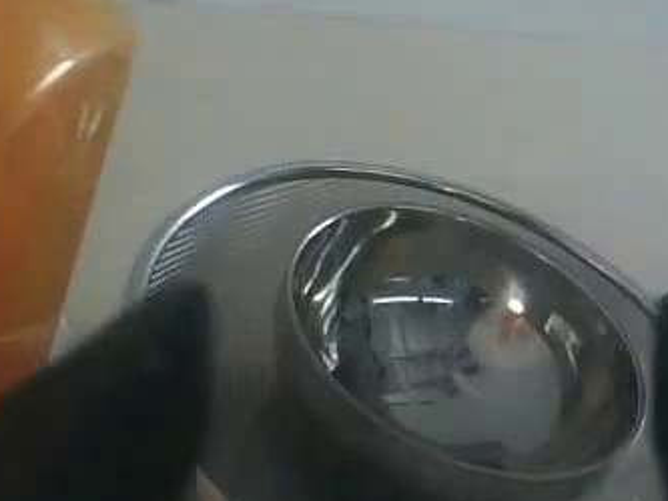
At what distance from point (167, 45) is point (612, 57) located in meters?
0.420

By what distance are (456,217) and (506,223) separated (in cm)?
2.4

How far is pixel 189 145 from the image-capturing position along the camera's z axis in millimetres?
529

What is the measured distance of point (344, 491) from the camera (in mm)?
337

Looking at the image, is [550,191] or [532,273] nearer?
[532,273]

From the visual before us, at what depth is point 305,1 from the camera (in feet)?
2.252

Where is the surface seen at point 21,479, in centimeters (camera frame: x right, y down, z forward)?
(-2.2, 1.6, 7.7)

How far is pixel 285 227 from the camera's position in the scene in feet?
1.246

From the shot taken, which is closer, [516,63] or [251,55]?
[251,55]

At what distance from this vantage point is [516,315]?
0.392 metres

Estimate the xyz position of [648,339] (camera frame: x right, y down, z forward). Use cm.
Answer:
(12.3, 3.5, 38.1)

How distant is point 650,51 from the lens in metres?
0.886

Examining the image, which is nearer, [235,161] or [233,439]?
[233,439]

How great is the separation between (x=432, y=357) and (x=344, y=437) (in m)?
0.078

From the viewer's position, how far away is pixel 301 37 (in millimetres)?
677

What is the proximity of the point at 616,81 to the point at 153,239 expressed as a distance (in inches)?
22.33

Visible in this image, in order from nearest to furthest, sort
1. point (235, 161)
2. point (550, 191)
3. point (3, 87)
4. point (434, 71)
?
point (3, 87) → point (235, 161) → point (550, 191) → point (434, 71)

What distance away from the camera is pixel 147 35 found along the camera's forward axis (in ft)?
2.011

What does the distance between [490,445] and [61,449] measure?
303mm

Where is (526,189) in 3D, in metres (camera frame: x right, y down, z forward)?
(0.118, -0.037, 0.599)

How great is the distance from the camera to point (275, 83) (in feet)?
2.010

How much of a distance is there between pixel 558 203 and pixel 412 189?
21.4cm

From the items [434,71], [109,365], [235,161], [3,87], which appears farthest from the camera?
[434,71]
